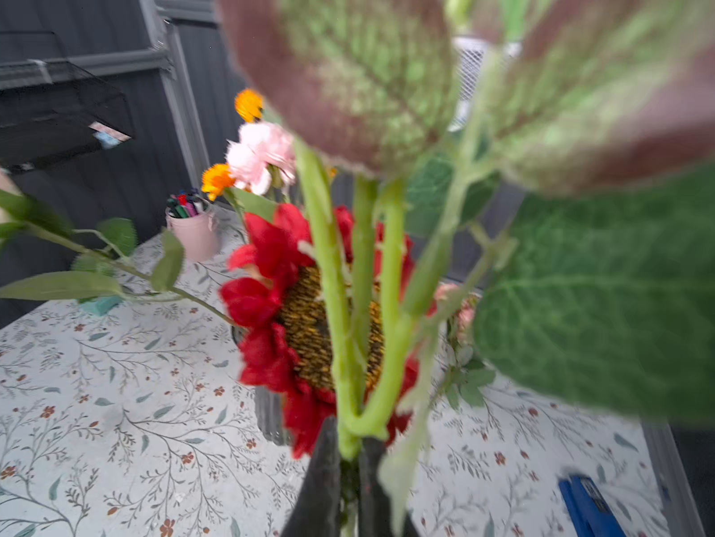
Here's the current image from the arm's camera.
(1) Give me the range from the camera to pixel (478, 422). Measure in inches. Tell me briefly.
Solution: The camera is separated from pixel (478, 422) by 19.7 inches.
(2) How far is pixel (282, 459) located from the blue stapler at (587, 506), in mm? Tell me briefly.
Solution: Measured in 3D, the distance from pixel (282, 459) to the blue stapler at (587, 506) is 410 millimetres.
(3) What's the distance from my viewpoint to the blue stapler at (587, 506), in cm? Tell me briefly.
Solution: The blue stapler at (587, 506) lies at roughly 39.6 centimetres from the camera.
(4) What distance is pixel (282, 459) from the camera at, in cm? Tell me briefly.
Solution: Pixel (282, 459) has a depth from the camera of 44.2 centimetres.
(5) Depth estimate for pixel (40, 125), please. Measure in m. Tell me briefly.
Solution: Pixel (40, 125) appears at a camera distance of 0.536 metres.
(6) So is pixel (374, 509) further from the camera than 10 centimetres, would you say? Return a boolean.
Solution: False
